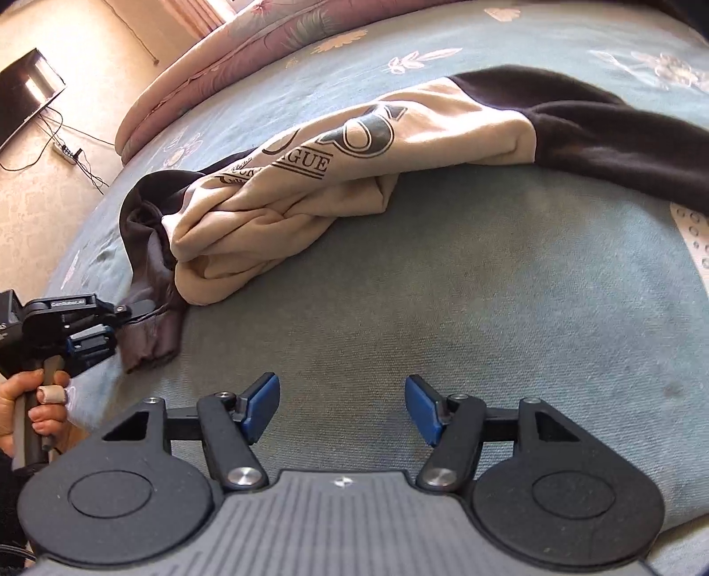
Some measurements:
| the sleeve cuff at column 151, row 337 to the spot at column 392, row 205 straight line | 24.8 cm. |
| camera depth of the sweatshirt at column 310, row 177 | 19.7 cm. |
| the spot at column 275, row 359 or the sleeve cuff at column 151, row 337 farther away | The sleeve cuff at column 151, row 337. |
